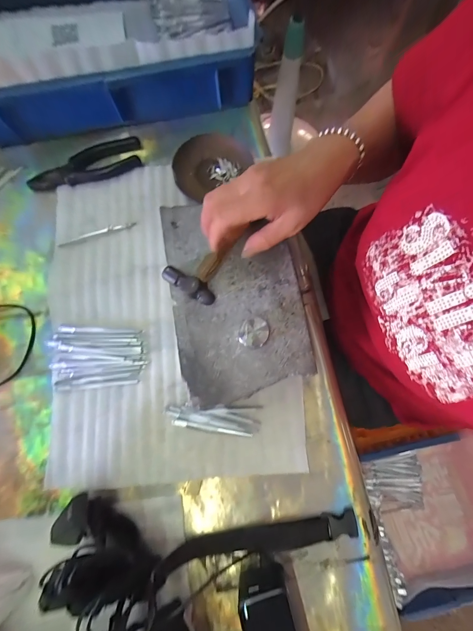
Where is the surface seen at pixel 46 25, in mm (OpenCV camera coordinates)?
(-303, -463, 510)

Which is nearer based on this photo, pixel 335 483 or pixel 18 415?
pixel 335 483

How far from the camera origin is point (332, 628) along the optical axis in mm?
289

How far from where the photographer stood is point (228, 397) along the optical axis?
306 mm

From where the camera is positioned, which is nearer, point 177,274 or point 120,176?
point 177,274

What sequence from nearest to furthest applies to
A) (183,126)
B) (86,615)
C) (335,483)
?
(86,615)
(335,483)
(183,126)

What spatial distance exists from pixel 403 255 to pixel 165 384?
1.006ft

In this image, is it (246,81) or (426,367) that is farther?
(246,81)

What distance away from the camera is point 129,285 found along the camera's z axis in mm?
405

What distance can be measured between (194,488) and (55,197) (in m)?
0.46

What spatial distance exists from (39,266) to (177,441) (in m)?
0.31

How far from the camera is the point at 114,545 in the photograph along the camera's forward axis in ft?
0.94

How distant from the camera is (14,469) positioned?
13.98 inches

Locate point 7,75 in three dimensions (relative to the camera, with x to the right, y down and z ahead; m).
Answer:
(-0.277, -0.290, 0.385)

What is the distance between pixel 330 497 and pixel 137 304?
0.35m

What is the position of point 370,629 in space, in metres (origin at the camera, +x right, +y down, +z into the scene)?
(0.154, 0.361, 0.289)

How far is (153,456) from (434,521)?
2.055 ft

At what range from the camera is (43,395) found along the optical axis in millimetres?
369

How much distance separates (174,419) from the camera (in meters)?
0.35

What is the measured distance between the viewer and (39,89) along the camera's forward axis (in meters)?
0.40

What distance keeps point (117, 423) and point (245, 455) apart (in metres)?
0.17

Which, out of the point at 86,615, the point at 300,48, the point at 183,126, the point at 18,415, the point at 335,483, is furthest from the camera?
the point at 300,48

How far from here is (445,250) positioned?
22.2cm
